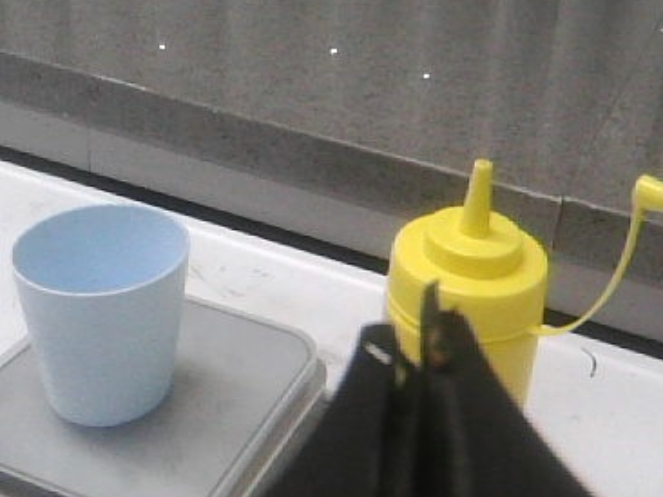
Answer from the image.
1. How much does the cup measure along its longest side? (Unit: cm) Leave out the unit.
10.0
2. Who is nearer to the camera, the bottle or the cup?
bottle
